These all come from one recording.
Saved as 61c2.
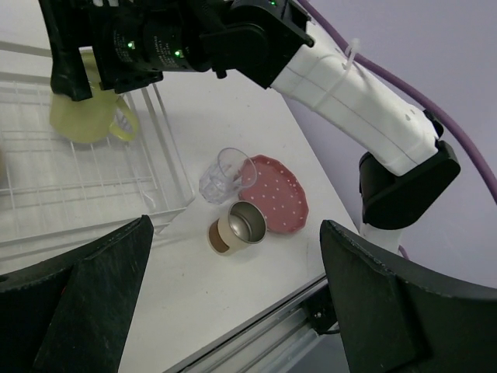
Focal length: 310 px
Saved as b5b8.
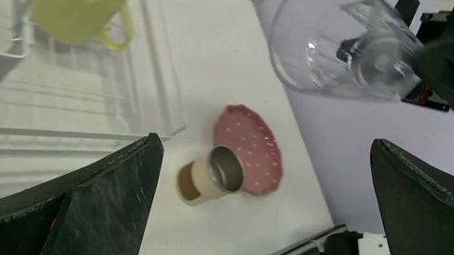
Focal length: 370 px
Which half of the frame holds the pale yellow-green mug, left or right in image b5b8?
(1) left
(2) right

(1)

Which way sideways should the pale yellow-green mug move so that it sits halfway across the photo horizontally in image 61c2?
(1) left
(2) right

(2)

